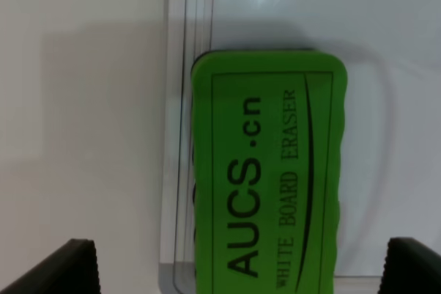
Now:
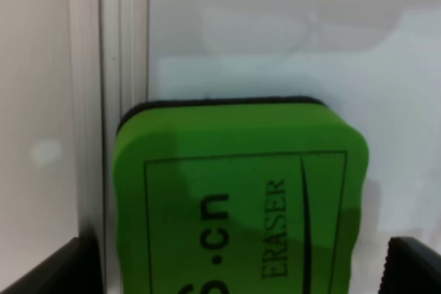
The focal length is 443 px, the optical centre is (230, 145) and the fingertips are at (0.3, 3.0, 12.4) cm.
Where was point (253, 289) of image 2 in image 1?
[276, 166]
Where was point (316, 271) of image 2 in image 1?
[316, 155]
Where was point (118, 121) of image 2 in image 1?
[192, 62]
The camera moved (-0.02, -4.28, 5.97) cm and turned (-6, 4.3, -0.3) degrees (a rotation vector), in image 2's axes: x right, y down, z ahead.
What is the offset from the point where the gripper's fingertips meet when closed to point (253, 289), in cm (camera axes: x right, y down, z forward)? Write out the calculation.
Same point in image 1: (276, 166)
Lens distortion: small
Corrected for the turn = (276, 166) rotated by (6, -4.3, 0.3) degrees = (243, 120)
Parallax in y = 120 - 289 = -169 px
Pixels from centre = 120 - 145 = -25 px
Depth = (focal length * move down - pixels from centre * move ahead) / parallax = (443 * (-4.28) - (-25) * 5.97) / (-169) = (-1896.04 - (-149.25)) / (-169) = -1746.79 / (-169) = 10.3 cm
Right of the camera = (x - centre x) * depth / focal length = (253 - 230) * 10.3 / 443 = 0.5 cm
Down from the camera = (y - centre y) * depth / focal length = (289 - 145) * 10.3 / 443 = 3.3 cm
Offset = (right, down, depth) - fingertips = (0.5, 3.3, 10.3) - (0.3, 3.0, 12.4) = (0.2, 0.3, -2.1) cm
If I closed now, would that point be between the fingertips? yes
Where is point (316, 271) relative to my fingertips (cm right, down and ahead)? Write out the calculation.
Same point in image 1: (316, 155)
Lens distortion: small
Corrected for the turn = (316, 155) rotated by (6, -4.3, 0.3) degrees = (282, 109)
Parallax in y = 109 - 271 = -162 px
Pixels from centre = 109 - 145 = -36 px
Depth = (focal length * move down - pixels from centre * move ahead) / parallax = (443 * (-4.28) - (-36) * 5.97) / (-162) = (-1896.04 - (-214.92)) / (-162) = -1681.12 / (-162) = 10.4 cm
Right of the camera = (x - centre x) * depth / focal length = (316 - 230) * 10.4 / 443 = 2.0 cm
Down from the camera = (y - centre y) * depth / focal length = (271 - 145) * 10.4 / 443 = 3.0 cm
Offset = (right, down, depth) - fingertips = (2.0, 3.0, 10.4) - (0.3, 3.0, 12.4) = (1.7, 0.0, -2.0) cm
If I closed now, would that point be between the fingertips? yes
